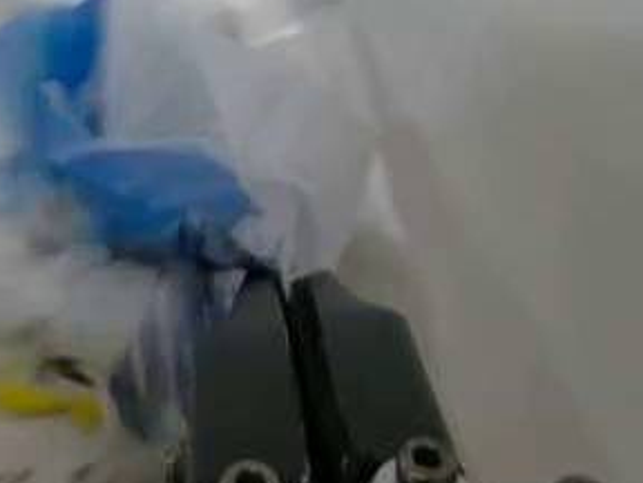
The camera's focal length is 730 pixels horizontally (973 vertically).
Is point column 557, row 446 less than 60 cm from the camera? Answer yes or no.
yes
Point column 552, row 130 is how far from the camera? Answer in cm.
About 37.3 cm from the camera.
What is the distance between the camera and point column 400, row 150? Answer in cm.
Around 37.4 cm.
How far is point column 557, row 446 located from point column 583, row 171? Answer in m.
approx 0.113 m
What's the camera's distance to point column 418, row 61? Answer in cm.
That's 36.5 cm.
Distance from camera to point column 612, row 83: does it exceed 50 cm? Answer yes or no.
no
